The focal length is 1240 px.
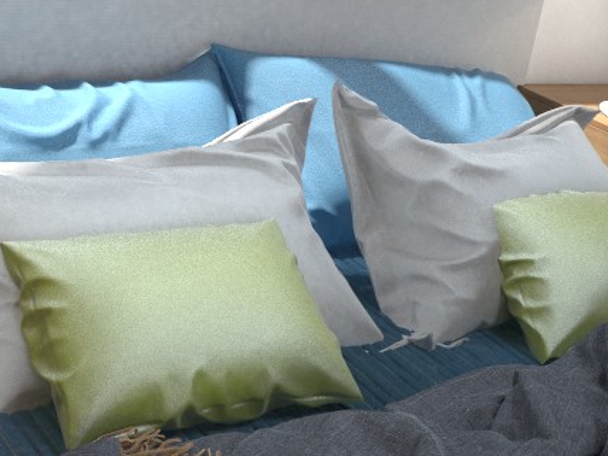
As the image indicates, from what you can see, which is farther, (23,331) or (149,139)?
(149,139)

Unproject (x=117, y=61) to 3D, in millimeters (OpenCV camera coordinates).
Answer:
(-368, -322, 2433)

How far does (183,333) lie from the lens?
1.73 metres

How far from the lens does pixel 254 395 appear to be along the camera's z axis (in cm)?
179

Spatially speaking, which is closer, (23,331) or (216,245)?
(23,331)

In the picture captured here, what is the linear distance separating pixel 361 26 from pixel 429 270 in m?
0.74

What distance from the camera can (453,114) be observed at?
9.01 ft

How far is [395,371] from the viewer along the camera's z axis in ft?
6.82

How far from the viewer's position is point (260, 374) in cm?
179

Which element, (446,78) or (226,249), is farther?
(446,78)

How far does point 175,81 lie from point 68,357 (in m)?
0.83

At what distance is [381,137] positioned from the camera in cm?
231

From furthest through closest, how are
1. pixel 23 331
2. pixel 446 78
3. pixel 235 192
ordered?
pixel 446 78 > pixel 235 192 > pixel 23 331

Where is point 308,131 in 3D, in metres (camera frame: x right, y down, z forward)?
(0.01, -0.19, 2.47)

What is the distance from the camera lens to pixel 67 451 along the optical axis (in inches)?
65.7

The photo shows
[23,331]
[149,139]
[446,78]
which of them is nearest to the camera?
[23,331]

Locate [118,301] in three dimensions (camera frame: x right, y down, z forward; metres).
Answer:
(-0.25, 0.10, 1.72)

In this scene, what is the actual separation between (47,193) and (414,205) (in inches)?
27.7

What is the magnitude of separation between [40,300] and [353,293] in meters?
0.60

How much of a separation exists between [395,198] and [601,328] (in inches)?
19.1

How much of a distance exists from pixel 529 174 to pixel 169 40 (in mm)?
742

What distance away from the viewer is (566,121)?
2.75 metres

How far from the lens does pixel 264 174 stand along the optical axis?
212 centimetres
